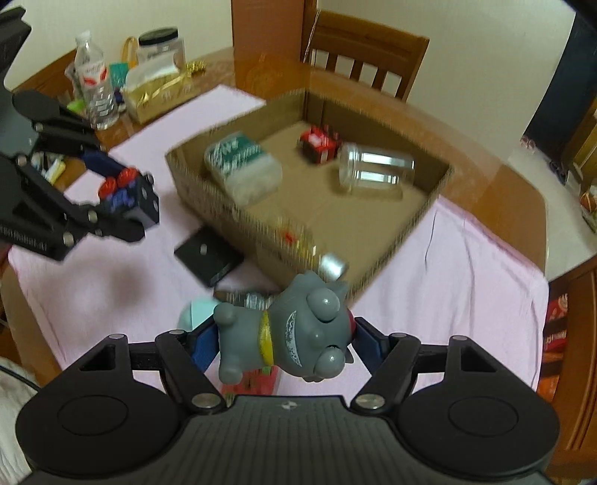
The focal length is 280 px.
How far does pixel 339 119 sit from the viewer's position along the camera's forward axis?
37.6cm

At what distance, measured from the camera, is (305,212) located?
31.9 cm

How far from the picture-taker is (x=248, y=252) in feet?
0.91

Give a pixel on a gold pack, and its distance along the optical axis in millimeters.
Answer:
(157, 93), 411 millimeters

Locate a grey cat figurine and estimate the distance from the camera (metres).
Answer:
[299,336], 0.108 metres

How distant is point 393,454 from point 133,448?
48 millimetres

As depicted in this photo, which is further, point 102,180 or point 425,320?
point 102,180

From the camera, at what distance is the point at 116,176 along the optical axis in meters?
0.18

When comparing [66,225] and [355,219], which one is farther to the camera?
[355,219]

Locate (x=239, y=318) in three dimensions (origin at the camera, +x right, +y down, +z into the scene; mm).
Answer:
(-21, 26, 114)

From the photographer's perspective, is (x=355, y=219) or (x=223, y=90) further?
(x=223, y=90)

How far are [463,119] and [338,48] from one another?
4.721 ft

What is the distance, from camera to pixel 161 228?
314mm

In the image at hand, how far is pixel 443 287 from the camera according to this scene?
0.29 m

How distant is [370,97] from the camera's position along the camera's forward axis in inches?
20.12

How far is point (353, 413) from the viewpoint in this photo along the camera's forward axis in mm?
54

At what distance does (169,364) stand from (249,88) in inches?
22.68

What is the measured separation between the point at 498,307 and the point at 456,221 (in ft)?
0.45

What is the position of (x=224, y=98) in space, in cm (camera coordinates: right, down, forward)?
(-12.9, -31.0, 47.4)
